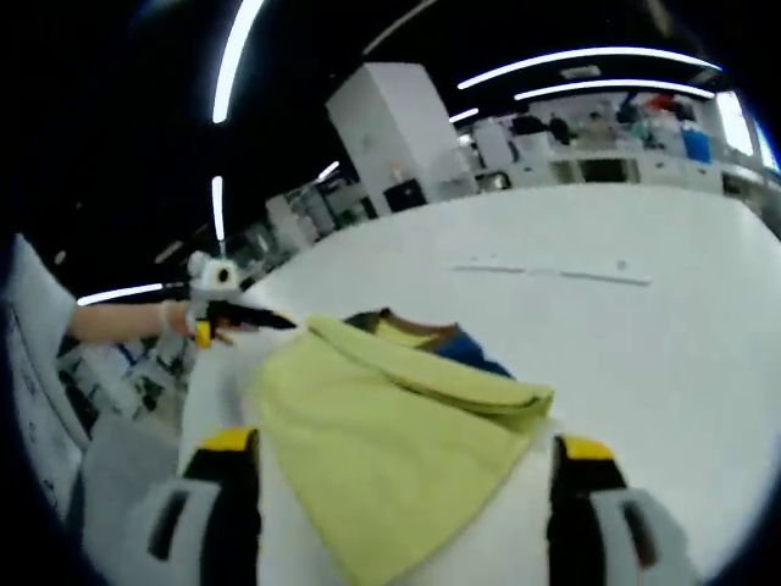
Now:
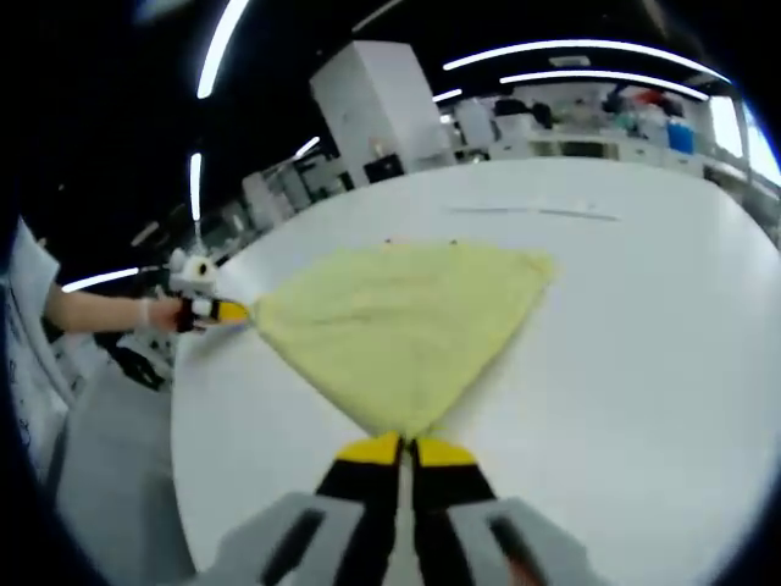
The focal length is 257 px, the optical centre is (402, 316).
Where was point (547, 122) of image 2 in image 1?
[564, 138]
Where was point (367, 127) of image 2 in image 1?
[386, 152]
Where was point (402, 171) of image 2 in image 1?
[422, 198]
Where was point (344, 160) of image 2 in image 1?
[364, 185]
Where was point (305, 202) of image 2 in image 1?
[330, 225]
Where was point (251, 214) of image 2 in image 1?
[276, 235]
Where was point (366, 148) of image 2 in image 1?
[385, 173]
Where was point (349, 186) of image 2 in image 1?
[371, 212]
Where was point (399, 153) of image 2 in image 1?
[418, 178]
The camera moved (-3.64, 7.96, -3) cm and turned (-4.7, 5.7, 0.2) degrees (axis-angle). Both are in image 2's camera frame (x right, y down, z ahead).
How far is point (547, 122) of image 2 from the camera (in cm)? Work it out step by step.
Same point in image 1: (564, 138)
Lens distortion: too large to triangulate
Depth by eye ≈ 309.3 cm
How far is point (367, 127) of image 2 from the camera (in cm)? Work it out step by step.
Same point in image 1: (386, 152)
Lens distortion: too large to triangulate
Depth by eye ≈ 230.9 cm
